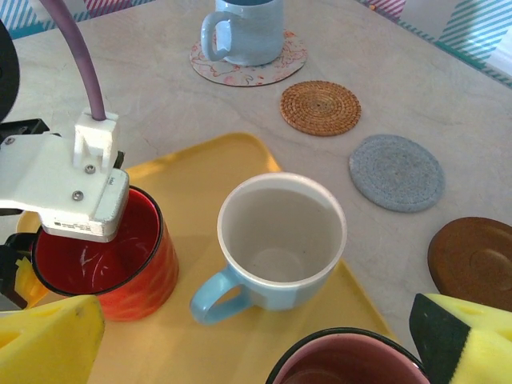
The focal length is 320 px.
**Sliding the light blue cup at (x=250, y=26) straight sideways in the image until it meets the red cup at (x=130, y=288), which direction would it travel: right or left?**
left

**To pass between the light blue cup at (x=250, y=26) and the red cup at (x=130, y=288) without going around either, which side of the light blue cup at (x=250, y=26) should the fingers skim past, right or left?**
left

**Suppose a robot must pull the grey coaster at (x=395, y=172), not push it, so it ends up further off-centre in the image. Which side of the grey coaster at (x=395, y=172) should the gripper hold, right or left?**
right

